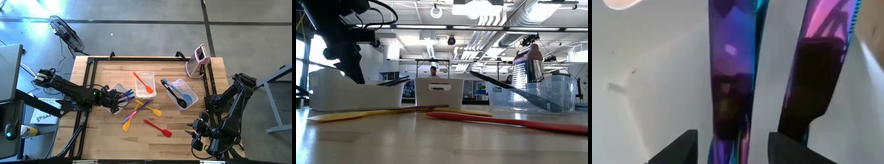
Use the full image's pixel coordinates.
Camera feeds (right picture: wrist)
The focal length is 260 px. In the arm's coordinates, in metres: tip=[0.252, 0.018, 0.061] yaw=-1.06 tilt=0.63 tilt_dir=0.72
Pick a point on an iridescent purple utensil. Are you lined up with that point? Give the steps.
Iridescent purple utensil: at (725, 59)
Spot straight below the gripper: (733, 148)
Gap right in the image ≈ -0.001 m
Gap up in the image ≈ 0.035 m
Image right, in the arm's axes = (cos(yaw), sin(yaw)) = (cos(-1.06), sin(-1.06)) = (0.489, -0.872)
Image up, in the arm's axes = (-sin(yaw), cos(yaw)) = (0.872, 0.489)
Move = gap right × image right + gap up × image up = -0.001 × (0.489, -0.872) + 0.035 × (0.872, 0.489) = (0.030, 0.018) m
Target = tip + move = (0.252, 0.018) + (0.030, 0.018) = (0.282, 0.036) m
Length of the move = √(0.030² + 0.018²) = 0.035 m
Lined up (within 0.02 m)? 0.035 ≥ 0.02, so no
